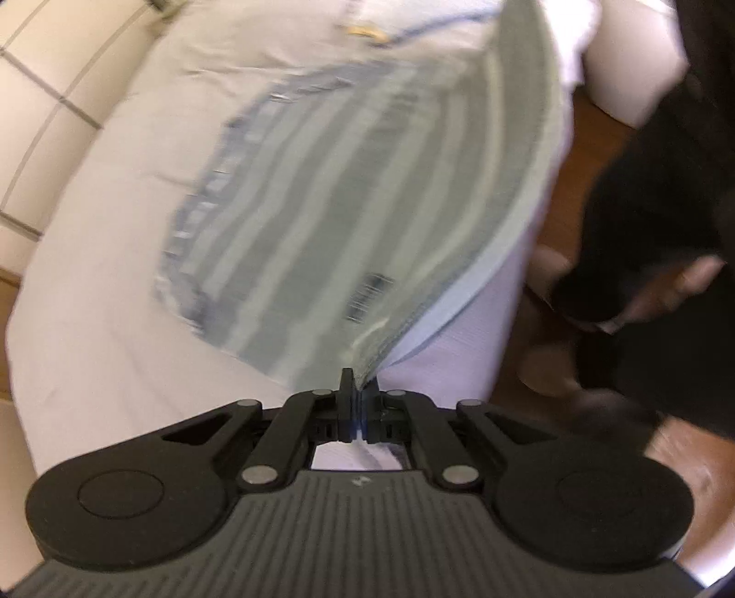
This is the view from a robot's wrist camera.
Out of the surface at (511, 457) and the surface at (447, 23), closest to the camera is the surface at (511, 457).
Out of the surface at (170, 153) and the surface at (230, 322), closest to the camera is the surface at (230, 322).
Out of the surface at (437, 153) and the surface at (563, 218), closest to the camera is the surface at (437, 153).
Measured from the camera, the surface at (486, 340) is 314 mm away.
Going straight from the surface at (437, 153) to the surface at (170, 153) covers 608 mm.
The Euclidean distance from the surface at (447, 23) to the surface at (511, 457) measures 614 mm.
